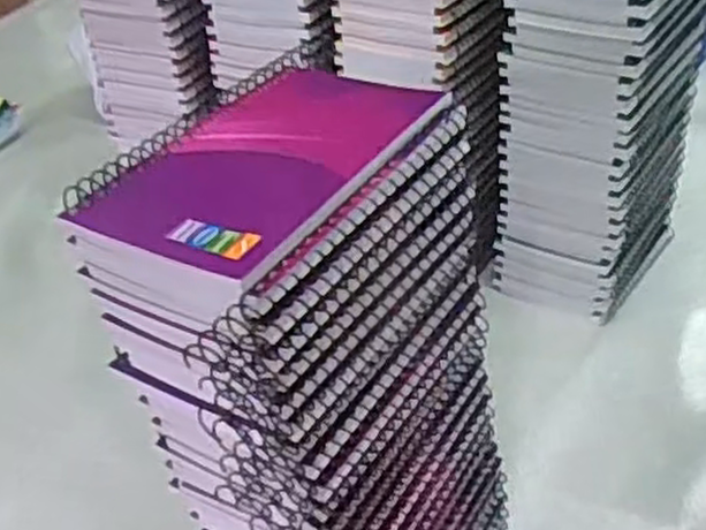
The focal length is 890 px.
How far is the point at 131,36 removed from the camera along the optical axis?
66.8 cm

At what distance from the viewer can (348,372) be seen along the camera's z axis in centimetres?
32.5

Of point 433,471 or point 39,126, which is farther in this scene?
point 39,126

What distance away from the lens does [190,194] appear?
0.31 m

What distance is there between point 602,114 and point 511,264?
14.4cm

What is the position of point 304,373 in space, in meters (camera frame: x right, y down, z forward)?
(-0.016, 0.036, 0.300)

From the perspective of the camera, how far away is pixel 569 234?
0.60m

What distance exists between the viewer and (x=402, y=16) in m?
0.56

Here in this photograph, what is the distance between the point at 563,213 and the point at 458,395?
0.747ft

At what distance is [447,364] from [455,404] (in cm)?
2.8

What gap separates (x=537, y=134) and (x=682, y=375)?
0.19 metres

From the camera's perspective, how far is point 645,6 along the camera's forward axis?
491mm

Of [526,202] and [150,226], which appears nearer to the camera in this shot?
[150,226]

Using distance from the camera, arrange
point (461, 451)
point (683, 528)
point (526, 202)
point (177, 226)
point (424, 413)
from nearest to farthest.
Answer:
point (177, 226) → point (424, 413) → point (461, 451) → point (683, 528) → point (526, 202)

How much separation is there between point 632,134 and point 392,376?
27.5cm

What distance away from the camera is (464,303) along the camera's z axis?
39.4 centimetres

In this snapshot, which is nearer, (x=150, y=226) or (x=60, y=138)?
(x=150, y=226)

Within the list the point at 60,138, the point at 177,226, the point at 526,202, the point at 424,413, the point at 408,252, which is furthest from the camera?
the point at 60,138

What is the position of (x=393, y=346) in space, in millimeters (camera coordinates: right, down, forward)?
(16, 32, 348)

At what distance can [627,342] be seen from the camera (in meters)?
0.62

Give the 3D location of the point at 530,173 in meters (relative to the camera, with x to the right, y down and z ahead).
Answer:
(0.119, -0.062, 0.595)

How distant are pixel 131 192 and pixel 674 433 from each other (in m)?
0.38

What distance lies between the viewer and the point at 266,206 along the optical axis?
0.30 meters
